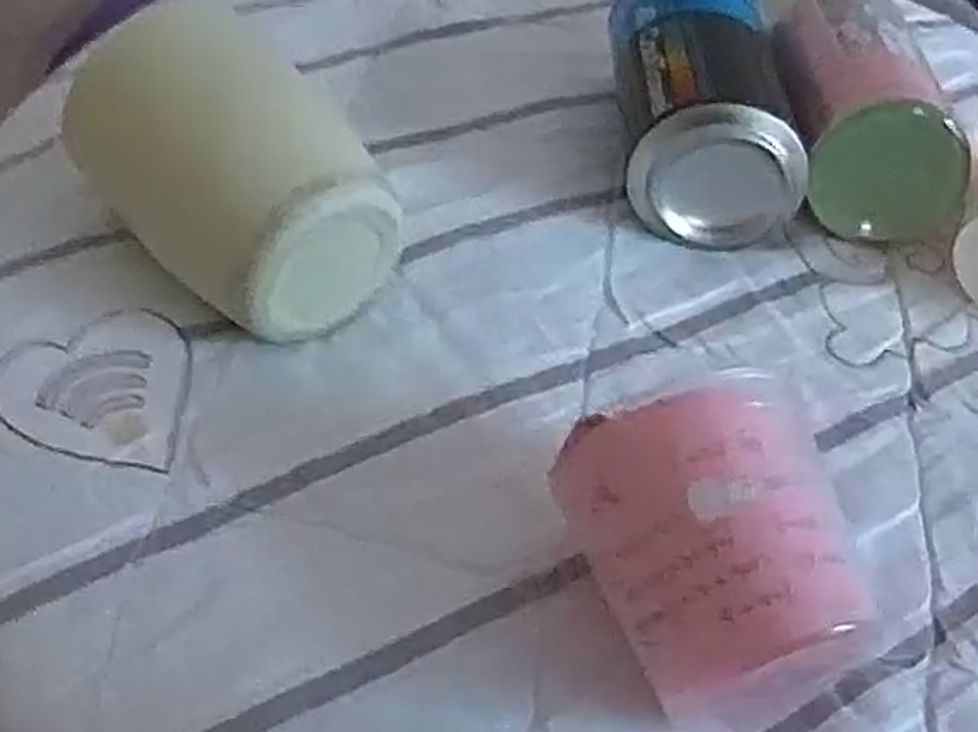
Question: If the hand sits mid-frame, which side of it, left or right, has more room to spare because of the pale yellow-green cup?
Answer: Right

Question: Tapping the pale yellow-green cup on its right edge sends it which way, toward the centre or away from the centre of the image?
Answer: Away from the centre

